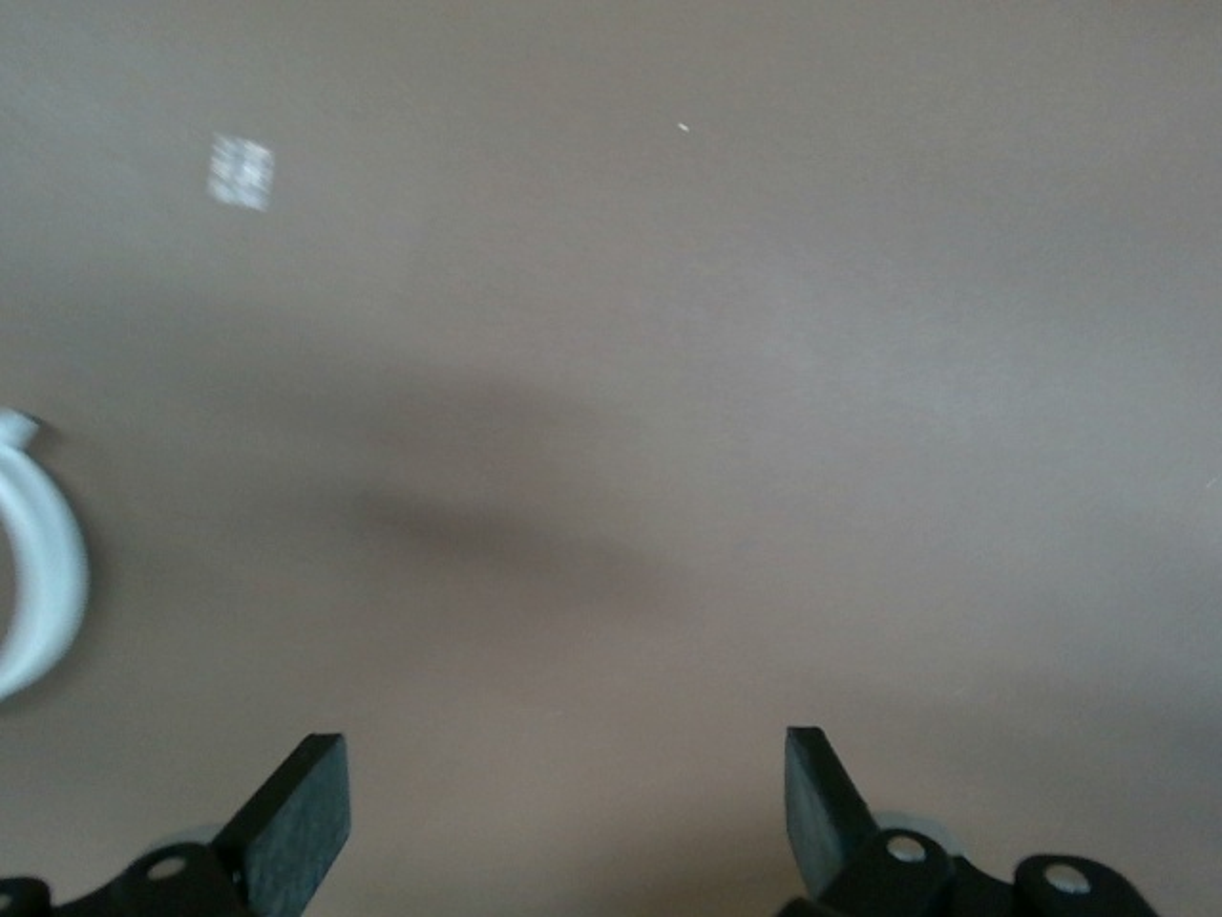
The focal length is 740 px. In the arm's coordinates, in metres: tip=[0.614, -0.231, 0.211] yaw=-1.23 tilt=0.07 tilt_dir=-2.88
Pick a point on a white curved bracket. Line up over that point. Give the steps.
White curved bracket: pixel (35, 514)
Where the gripper would land: (599, 523)
Offset right in the image ≈ -0.284 m
Offset up in the image ≈ 0.012 m
Image right, in the arm's axes = (cos(yaw), sin(yaw)) = (cos(-1.23), sin(-1.23)) = (0.334, -0.942)
Image up, in the arm's axes = (-sin(yaw), cos(yaw)) = (0.942, 0.334)
Move = offset right × image right + offset up × image up = -0.284 × (0.334, -0.942) + 0.012 × (0.942, 0.334) = (-0.084, 0.272) m
Goal = tip + move = (0.614, -0.231) + (-0.084, 0.272) = (0.530, 0.041) m
Length of the move = √((-0.084)² + 0.272²) = 0.285 m
Lined up before the move (within 0.02 m)? 0.285 ≥ 0.02, so no
